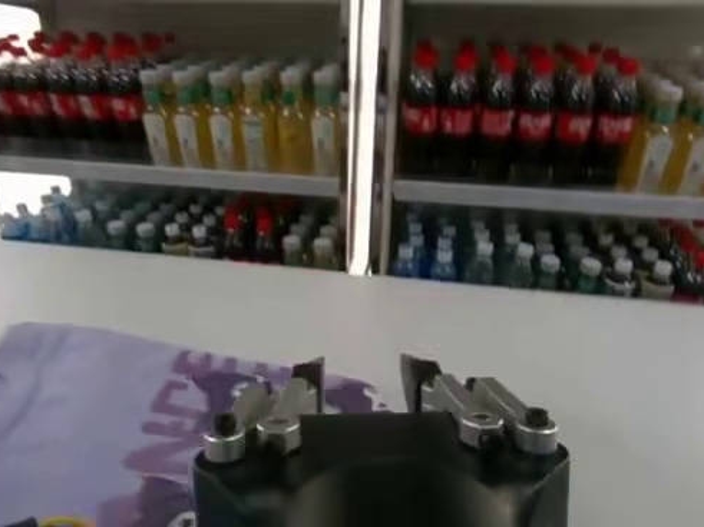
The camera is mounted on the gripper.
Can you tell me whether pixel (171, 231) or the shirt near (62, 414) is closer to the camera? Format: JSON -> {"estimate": "shirt near (62, 414)"}
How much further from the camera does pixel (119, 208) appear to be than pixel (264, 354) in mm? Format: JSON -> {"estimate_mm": 852}
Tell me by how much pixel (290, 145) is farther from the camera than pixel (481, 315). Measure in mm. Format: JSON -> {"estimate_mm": 576}
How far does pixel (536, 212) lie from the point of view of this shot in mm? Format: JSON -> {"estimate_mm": 1158}
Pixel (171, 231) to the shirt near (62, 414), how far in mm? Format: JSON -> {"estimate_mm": 861}
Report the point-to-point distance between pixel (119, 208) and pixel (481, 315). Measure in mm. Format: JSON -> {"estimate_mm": 1082}
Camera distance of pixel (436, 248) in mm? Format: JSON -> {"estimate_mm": 1077}
